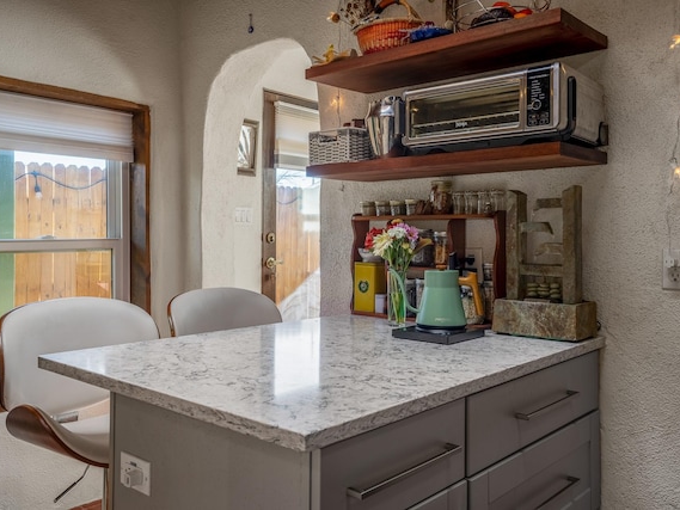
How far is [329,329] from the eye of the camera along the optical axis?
6.86 feet

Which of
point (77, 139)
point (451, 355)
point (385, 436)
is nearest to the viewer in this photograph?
point (385, 436)

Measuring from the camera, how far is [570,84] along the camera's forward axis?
1683 millimetres

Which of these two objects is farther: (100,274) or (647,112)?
(100,274)

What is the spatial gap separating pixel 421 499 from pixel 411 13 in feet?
5.16

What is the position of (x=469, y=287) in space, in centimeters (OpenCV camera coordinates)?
(42, 10, 206)

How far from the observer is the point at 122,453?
141cm

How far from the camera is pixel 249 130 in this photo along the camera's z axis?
4027 millimetres

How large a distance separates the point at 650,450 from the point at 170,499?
1383mm

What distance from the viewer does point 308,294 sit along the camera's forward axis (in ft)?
15.0

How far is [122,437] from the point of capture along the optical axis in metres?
1.40

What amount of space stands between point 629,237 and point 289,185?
284cm

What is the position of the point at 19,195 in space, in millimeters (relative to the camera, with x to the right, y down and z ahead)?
(-1401, -261, 2738)

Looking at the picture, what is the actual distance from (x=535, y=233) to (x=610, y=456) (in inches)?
28.5

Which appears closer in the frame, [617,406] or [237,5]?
[617,406]

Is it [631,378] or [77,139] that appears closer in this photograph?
[631,378]

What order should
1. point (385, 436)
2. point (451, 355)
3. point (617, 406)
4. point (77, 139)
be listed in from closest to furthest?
point (385, 436)
point (451, 355)
point (617, 406)
point (77, 139)

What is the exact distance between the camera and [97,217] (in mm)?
3073

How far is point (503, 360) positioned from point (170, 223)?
2.12 m

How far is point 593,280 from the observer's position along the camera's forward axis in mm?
1965

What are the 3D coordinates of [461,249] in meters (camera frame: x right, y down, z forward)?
(0.43, -0.02, 2.22)

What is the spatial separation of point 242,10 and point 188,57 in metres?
0.43

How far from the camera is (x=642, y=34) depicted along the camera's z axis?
6.07 ft
